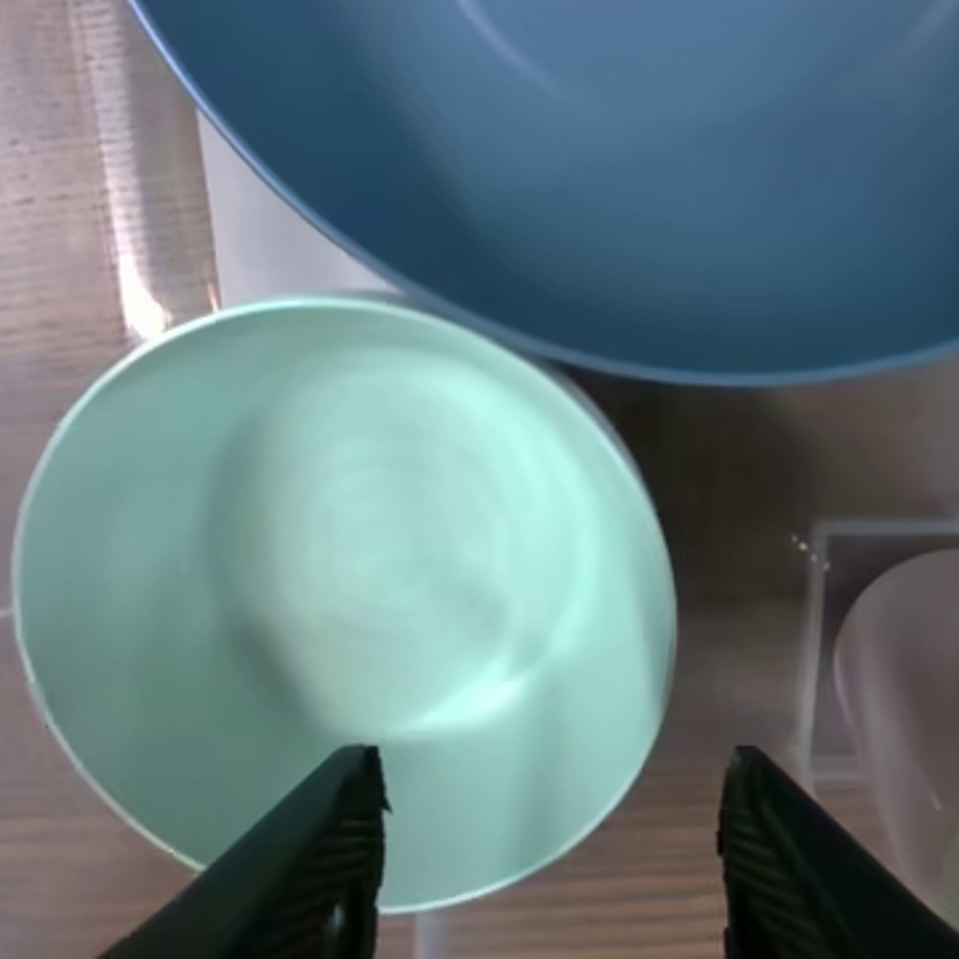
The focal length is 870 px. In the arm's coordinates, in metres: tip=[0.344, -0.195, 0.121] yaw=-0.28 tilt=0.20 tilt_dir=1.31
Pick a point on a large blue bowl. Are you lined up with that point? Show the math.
Large blue bowl: pixel (712, 190)
Going straight down, the gripper lands at: (559, 508)
Gap right in the picture ≈ 0.030 m
Gap up in the picture ≈ 0.070 m
Picture right, in the arm's axes = (cos(yaw), sin(yaw)) = (cos(-0.28), sin(-0.28)) = (0.961, -0.276)
Picture up, in the arm's axes = (-sin(yaw), cos(yaw)) = (0.276, 0.961)
Move = gap right × picture right + gap up × picture up = 0.030 × (0.961, -0.276) + 0.070 × (0.276, 0.961) = (0.048, 0.059) m
Target = tip + move = (0.344, -0.195) + (0.048, 0.059) = (0.392, -0.136) m
Length of the move = √(0.048² + 0.059²) = 0.076 m
Lined up (within 0.02 m)? 0.076 ≥ 0.02, so no
